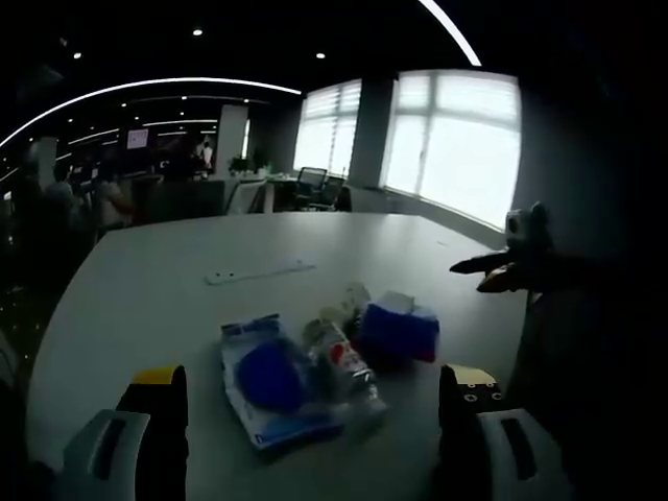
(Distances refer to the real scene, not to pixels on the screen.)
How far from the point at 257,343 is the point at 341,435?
0.18m

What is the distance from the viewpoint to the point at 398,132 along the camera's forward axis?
7.508ft

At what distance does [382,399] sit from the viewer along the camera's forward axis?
0.25 meters

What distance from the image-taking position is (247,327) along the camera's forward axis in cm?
33.1

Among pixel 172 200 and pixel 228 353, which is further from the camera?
pixel 172 200

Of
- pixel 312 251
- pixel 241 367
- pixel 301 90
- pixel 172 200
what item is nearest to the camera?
pixel 241 367

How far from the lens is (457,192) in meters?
1.85

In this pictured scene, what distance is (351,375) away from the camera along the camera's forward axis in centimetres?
25.7

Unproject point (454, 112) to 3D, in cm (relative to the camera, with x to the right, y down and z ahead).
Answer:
(135.5, -156.8, 157.9)

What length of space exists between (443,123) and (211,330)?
2.59 m

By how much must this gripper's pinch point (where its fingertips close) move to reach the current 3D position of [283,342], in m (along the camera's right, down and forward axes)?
(-0.059, 0.071, 0.200)

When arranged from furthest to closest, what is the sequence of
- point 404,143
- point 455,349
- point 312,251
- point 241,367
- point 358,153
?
point 358,153 > point 404,143 > point 312,251 > point 455,349 > point 241,367

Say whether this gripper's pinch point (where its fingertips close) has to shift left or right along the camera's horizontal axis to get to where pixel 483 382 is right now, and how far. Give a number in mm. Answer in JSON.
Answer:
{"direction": "right", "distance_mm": 77}

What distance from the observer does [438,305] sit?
45.7 centimetres

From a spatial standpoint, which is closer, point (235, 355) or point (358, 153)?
point (235, 355)

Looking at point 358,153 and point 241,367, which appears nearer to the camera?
point 241,367

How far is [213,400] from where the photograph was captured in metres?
0.22

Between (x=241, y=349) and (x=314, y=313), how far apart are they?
0.15m

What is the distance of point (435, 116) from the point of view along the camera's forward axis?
5.866 feet

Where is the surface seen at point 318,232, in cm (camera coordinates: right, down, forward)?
(-1.7, -11.3, 78.5)

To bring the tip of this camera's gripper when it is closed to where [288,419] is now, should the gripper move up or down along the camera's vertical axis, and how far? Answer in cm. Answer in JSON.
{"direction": "down", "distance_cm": 13.3}

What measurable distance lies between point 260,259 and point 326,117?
3788 mm

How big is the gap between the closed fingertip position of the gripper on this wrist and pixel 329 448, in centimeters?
17.1

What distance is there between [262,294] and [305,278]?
0.375ft

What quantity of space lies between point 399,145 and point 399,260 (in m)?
2.34

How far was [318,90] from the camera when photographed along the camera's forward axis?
3.33 metres

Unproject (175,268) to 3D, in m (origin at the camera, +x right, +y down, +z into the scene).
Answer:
(-0.378, 0.012, 0.478)
